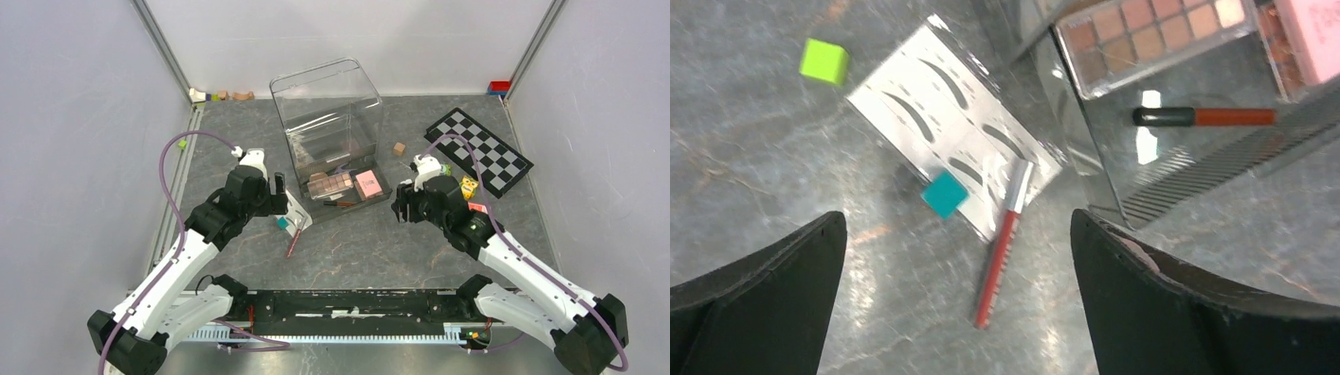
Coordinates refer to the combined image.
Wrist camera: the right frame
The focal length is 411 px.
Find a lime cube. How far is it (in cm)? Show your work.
Location: (824, 62)
Edge pixels: (801, 56), (847, 68)
Span in the image = sqrt((847 - 801)**2 + (68 - 56)**2) = 48 px
Real span ~ 3.1 cm
Distance from the camera = focal length * real span / span in the image = 411 * 3.1 / 48 = 26.5 cm
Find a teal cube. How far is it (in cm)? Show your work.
Location: (943, 194)
Edge pixels: (932, 207), (959, 181)
Span in the image = sqrt((959 - 932)**2 + (207 - 181)**2) = 37 px
Real span ~ 2.6 cm
Distance from the camera = focal length * real span / span in the image = 411 * 2.6 / 37 = 28.9 cm
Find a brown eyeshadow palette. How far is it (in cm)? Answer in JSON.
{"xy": [1156, 26], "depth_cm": 26.1}
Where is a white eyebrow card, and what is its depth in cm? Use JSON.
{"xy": [933, 121], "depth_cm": 30.9}
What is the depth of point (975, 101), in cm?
31.2
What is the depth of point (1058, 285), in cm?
32.2
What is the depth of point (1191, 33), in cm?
26.5
